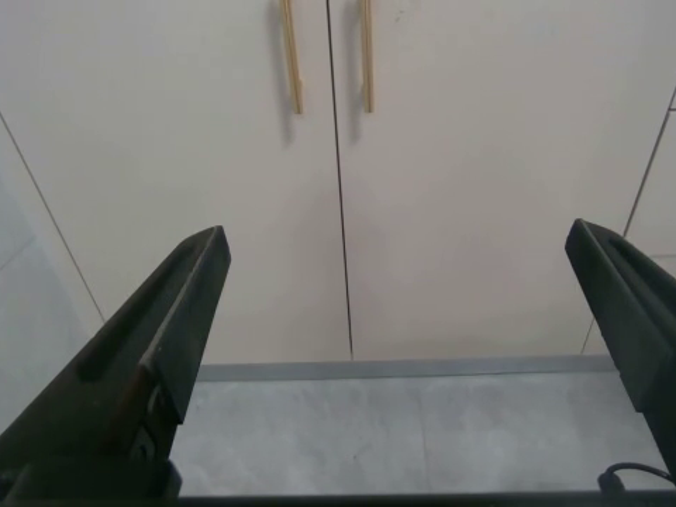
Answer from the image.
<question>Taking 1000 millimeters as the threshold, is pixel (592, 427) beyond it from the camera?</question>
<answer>No.</answer>
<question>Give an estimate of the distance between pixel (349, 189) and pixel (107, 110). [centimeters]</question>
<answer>30.4 centimeters.</answer>
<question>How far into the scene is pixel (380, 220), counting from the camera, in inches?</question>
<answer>25.0 inches.</answer>
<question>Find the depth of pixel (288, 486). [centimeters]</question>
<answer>74.6 centimeters.</answer>
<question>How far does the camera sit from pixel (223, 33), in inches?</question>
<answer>19.8 inches.</answer>
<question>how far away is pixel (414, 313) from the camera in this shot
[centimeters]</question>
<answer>73.4 centimeters.</answer>
